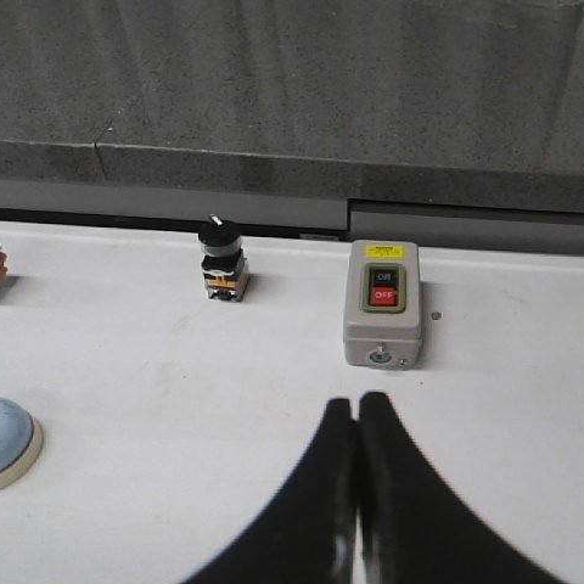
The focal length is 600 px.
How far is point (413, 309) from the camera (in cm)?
44.9
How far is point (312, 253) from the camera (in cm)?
57.1
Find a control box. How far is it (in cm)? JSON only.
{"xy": [382, 316], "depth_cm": 44.3}
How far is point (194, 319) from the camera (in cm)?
50.5
